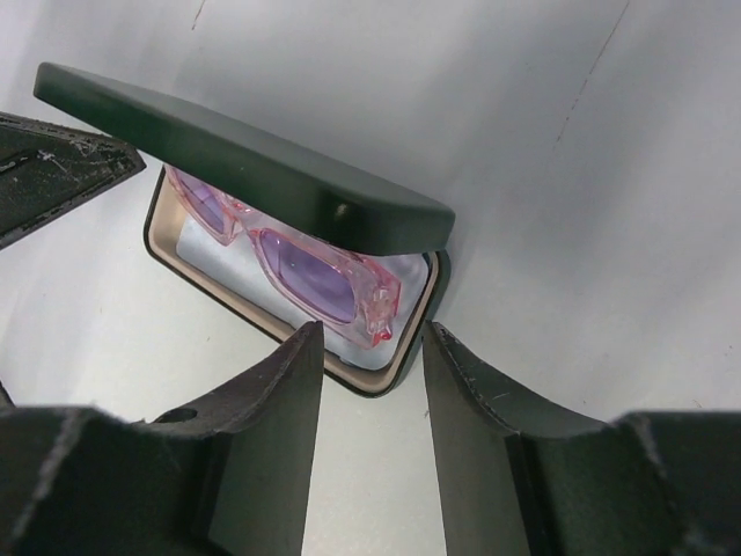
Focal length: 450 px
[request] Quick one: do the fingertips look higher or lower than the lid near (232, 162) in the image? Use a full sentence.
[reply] In the image, the fingertips appear lower than the lid near (232, 162).
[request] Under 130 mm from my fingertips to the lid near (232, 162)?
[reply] Yes.
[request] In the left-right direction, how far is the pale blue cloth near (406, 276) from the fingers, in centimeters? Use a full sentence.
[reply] Laterally, the pale blue cloth near (406, 276) lies away from the gripper tips by 1.3 cm right.
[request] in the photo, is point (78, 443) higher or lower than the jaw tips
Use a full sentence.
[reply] Point (78, 443) is lower in the photo.
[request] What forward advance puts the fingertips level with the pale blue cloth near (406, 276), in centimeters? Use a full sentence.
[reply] Along the gripper's pointing direction, the pale blue cloth near (406, 276) lies ahead of the fingertips by 3.1 cm.
